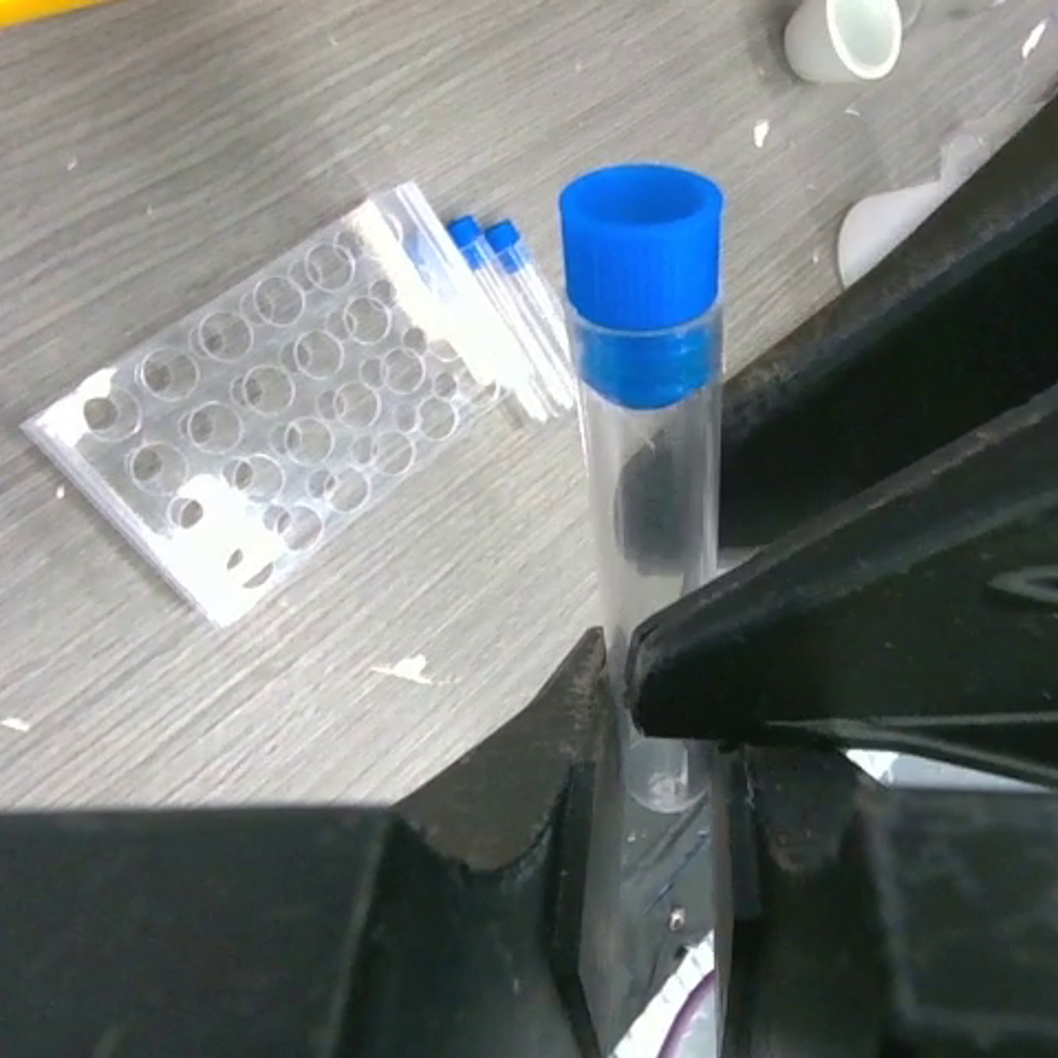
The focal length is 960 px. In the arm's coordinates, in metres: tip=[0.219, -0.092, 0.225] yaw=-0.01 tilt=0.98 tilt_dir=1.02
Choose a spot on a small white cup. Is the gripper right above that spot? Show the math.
Small white cup: at (854, 60)
Going straight down, the gripper lands at: (660, 649)
Gap right in the image ~ 0.237 m
Gap up in the image ~ 0.204 m
Image right, in the arm's axes = (cos(yaw), sin(yaw)) = (cos(-0.01), sin(-0.01)) = (1.000, -0.010)
Image up, in the arm's axes = (-sin(yaw), cos(yaw)) = (0.010, 1.000)
Move = gap right * image right + gap up * image up = 0.237 * (1.000, -0.010) + 0.204 * (0.010, 1.000) = (0.239, 0.202) m
New position = tip + move = (0.219, -0.092) + (0.239, 0.202) = (0.458, 0.110) m
Distance to move = sqrt(0.239**2 + 0.202**2) = 0.313 m
Lined up (within 0.02 m)? 0.313 >= 0.02, so no
